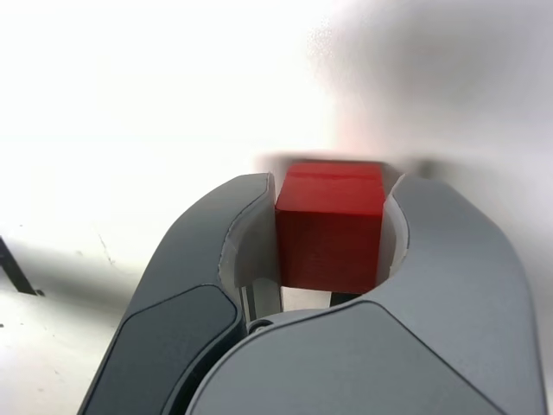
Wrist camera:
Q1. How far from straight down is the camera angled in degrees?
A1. 36

